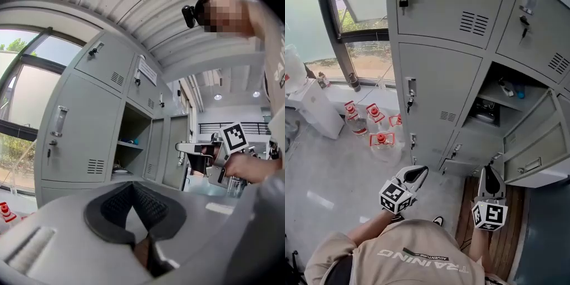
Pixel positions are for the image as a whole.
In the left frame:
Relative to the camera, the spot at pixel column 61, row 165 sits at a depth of 0.214 metres.
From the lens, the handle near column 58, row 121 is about 0.203 metres away.
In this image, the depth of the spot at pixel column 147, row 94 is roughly 0.546 metres.
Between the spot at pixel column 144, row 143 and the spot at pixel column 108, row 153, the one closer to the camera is the spot at pixel column 108, row 153.
